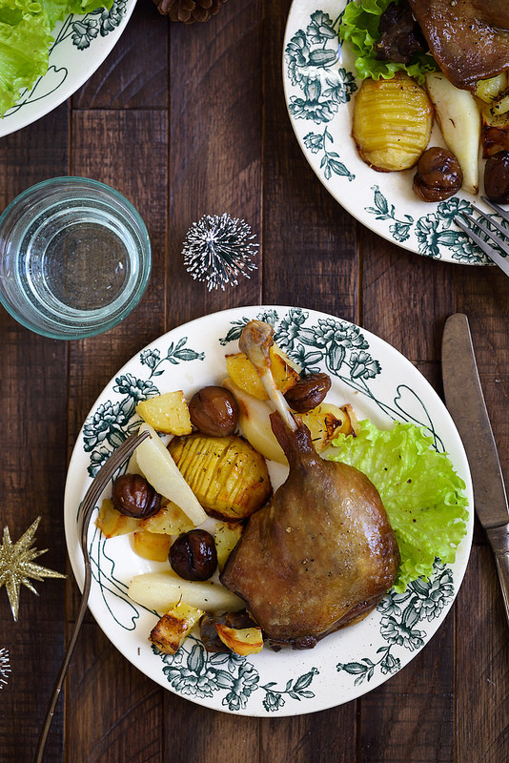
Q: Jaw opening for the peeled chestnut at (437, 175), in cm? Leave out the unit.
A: 2.9
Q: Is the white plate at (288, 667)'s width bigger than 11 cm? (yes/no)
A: yes
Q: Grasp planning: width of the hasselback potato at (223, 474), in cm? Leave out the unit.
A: 4.8
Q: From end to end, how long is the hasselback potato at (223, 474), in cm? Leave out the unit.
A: 6.9
